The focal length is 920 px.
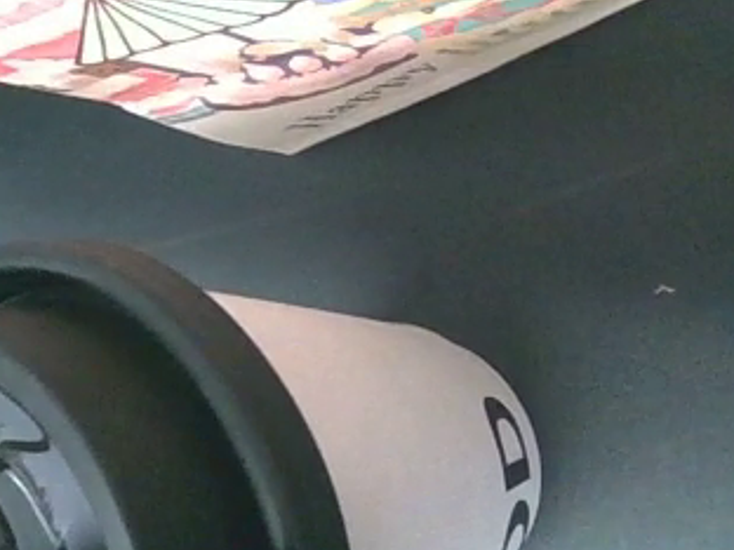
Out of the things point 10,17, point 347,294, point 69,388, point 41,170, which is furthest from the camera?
point 41,170

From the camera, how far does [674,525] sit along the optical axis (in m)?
0.18

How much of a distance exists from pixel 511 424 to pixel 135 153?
13.7 cm

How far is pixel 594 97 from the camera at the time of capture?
0.20 m

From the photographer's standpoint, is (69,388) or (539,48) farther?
(539,48)

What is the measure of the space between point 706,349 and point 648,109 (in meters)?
0.05

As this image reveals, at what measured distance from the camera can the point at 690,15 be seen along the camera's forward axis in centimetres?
18.6

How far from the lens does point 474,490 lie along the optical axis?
5.94 inches

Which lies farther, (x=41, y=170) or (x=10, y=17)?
(x=41, y=170)

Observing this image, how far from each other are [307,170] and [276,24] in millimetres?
86

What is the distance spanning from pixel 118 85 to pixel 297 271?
0.244 ft

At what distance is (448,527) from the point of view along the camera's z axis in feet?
0.45

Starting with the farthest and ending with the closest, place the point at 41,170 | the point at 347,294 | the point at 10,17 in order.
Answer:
the point at 41,170 > the point at 347,294 > the point at 10,17

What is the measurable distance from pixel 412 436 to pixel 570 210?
0.265 feet

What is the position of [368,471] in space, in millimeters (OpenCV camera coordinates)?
(0, 26, 120)

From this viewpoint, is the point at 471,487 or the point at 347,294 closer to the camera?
the point at 471,487

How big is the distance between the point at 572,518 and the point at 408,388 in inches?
2.78

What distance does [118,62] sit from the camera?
158mm

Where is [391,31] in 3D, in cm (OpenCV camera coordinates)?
(0.4, -4.0, 15.5)

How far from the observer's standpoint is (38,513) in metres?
0.10

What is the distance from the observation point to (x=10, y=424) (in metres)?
0.10

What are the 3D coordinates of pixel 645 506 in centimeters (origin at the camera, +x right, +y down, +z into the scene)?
(5.7, 4.8, 18.7)

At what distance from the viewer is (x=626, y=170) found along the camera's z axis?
192 mm
